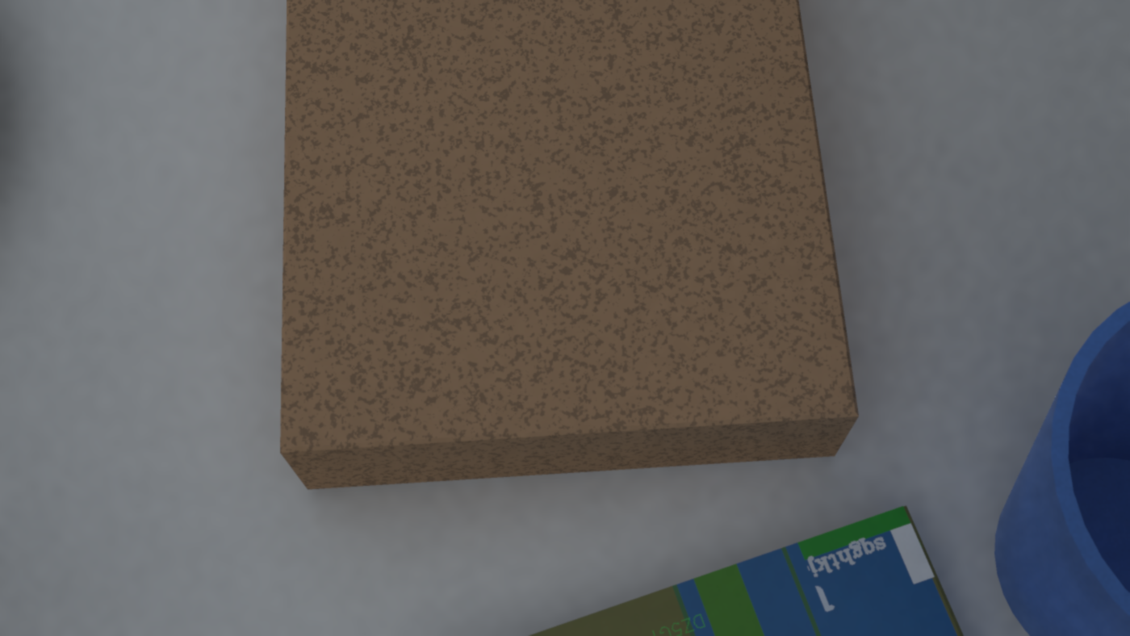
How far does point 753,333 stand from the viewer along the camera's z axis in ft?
0.997

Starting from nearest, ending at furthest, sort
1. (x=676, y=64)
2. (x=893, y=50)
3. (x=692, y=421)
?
(x=692, y=421) < (x=676, y=64) < (x=893, y=50)

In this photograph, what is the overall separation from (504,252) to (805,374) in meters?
0.072

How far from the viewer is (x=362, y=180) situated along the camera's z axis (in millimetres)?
319

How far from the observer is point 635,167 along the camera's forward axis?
0.319 meters

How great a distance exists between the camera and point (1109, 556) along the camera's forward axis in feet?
1.029

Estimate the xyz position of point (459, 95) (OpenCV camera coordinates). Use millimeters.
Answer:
(-25, -52, 327)

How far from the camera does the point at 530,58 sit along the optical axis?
33.0 centimetres

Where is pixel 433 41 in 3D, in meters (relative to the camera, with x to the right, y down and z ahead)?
(-0.032, -0.066, 0.332)

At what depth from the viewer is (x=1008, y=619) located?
1.027 feet

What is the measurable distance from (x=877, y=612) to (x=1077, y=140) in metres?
0.138

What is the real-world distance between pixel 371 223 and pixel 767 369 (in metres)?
0.094

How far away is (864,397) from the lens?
1.091 feet

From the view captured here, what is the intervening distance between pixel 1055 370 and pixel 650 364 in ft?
0.343

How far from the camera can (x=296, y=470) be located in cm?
31.0

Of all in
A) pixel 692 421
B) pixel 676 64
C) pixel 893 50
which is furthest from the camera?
pixel 893 50

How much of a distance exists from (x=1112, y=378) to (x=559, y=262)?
0.118 meters

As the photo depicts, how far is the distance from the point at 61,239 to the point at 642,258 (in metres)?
0.150

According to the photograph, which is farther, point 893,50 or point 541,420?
point 893,50

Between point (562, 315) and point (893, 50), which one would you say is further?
point (893, 50)

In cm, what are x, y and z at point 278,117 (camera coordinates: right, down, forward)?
(-7.5, -5.2, 36.3)

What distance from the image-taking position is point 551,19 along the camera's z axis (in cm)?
33.4
